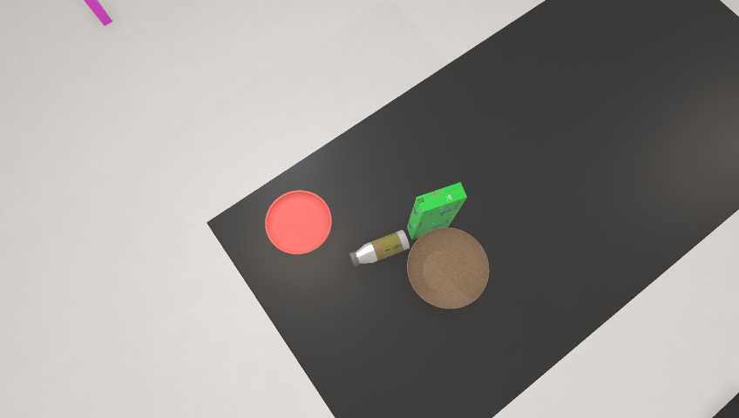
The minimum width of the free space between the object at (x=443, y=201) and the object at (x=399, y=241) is 1.5 centimetres.
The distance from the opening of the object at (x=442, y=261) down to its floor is 4.4 centimetres.
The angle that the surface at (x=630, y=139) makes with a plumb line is 90 deg.
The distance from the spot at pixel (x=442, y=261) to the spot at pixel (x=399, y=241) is 11.1 centimetres.
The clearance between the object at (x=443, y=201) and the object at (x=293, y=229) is 17.0 centimetres.
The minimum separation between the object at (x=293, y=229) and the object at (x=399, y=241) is 6.4 centimetres.
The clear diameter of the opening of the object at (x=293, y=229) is 14.1 centimetres.
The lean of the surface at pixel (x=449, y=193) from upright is 90 deg.
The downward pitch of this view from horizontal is 73 deg.
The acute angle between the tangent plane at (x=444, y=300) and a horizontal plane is 42 deg.
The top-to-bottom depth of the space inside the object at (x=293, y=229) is 0.8 centimetres.
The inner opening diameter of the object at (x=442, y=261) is 17.1 centimetres.
